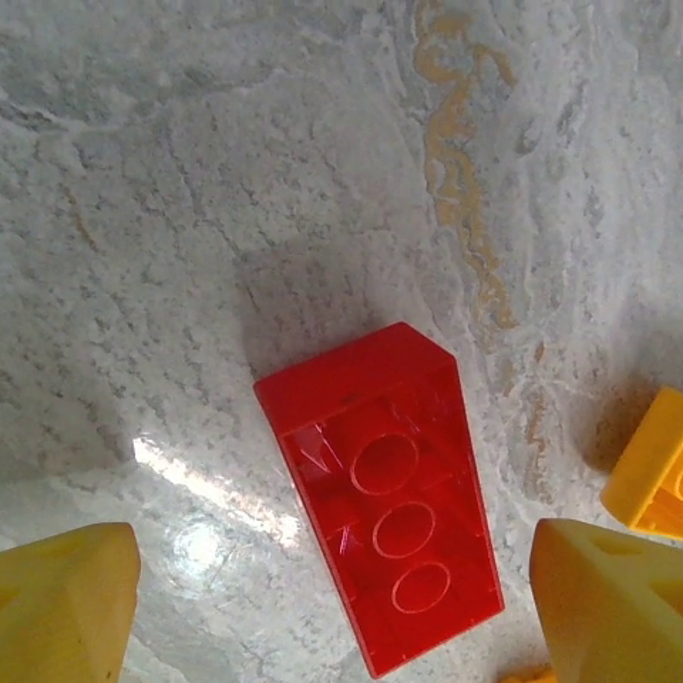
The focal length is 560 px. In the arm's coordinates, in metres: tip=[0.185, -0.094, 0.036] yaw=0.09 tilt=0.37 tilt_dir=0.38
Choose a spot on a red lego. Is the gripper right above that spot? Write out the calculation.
Red lego: pixel (380, 491)
Going straight down, the gripper lands at: (321, 532)
Error right in the image ≈ 0.010 m
Error up in the image ≈ 0.007 m
Image right, in the arm's axes = (cos(yaw), sin(yaw)) = (cos(0.09), sin(0.09)) = (0.996, 0.090)
Image up, in the arm's axes = (-sin(yaw), cos(yaw)) = (-0.090, 0.996)
Move = error right * image right + error up * image up = 0.010 * (0.996, 0.090) + 0.007 * (-0.090, 0.996) = (0.009, 0.008) m
Goal = tip + move = (0.185, -0.094) + (0.009, 0.008) = (0.194, -0.086) m
Length of the move = sqrt(0.009^2 + 0.008^2) = 0.012 m
Lined up (within 0.02 m)? 0.012 < 0.02, so yes
